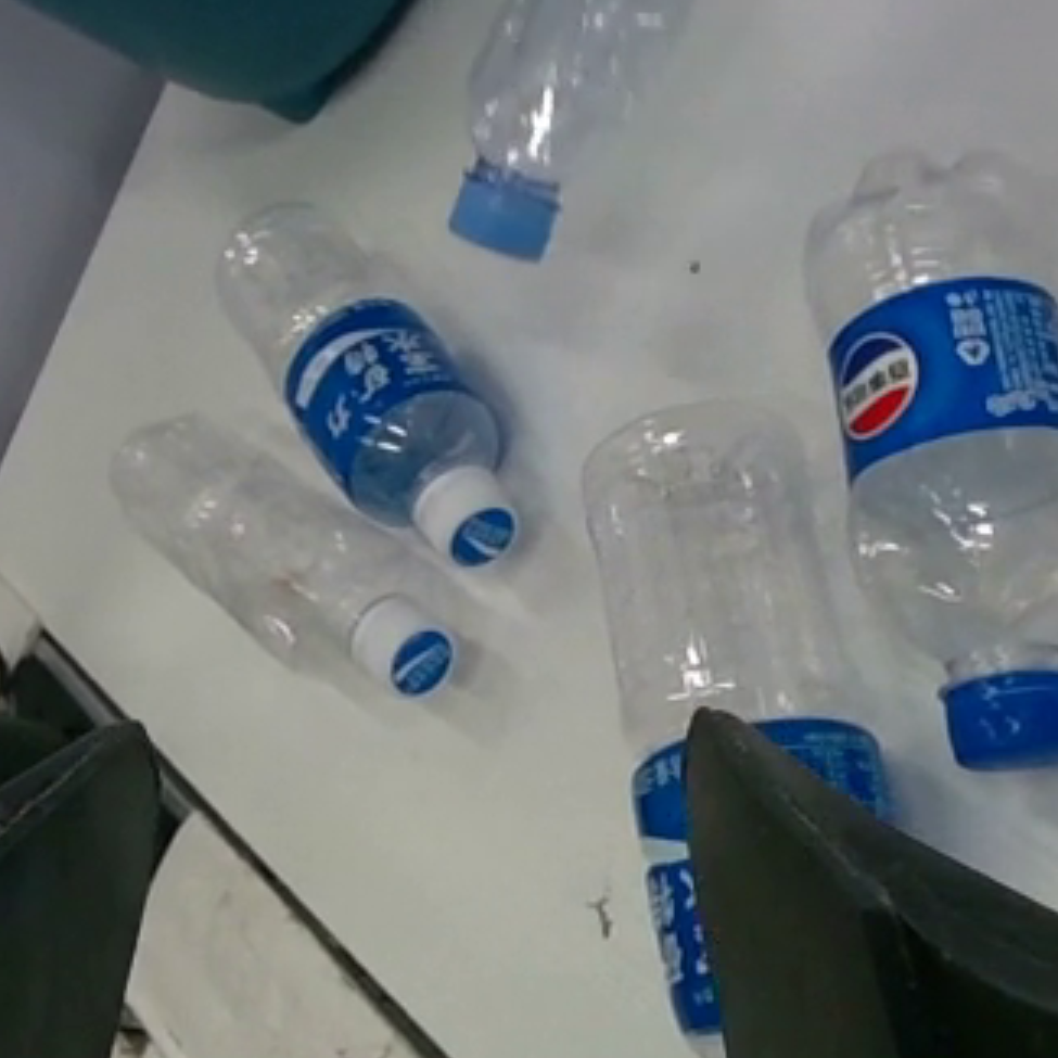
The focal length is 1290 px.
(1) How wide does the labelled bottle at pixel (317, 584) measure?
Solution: 5.8 cm
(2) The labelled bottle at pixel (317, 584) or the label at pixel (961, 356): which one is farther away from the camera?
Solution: the labelled bottle
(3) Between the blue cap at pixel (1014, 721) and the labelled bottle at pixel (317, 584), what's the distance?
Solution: 26.1 cm
